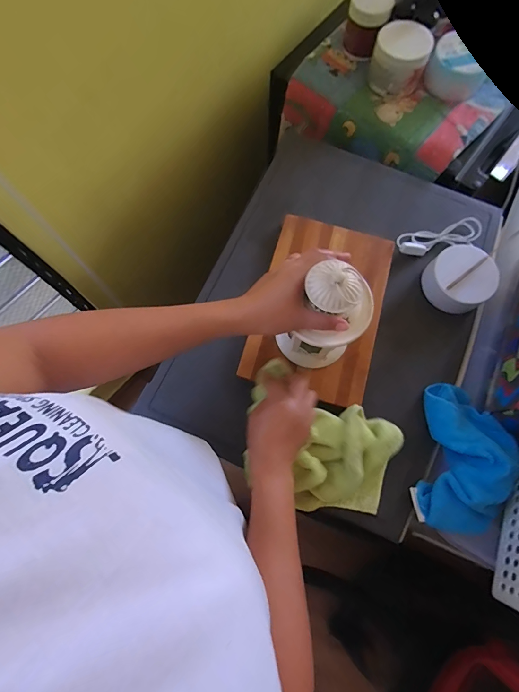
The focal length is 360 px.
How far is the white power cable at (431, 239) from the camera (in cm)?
57.2
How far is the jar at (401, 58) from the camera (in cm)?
61.7
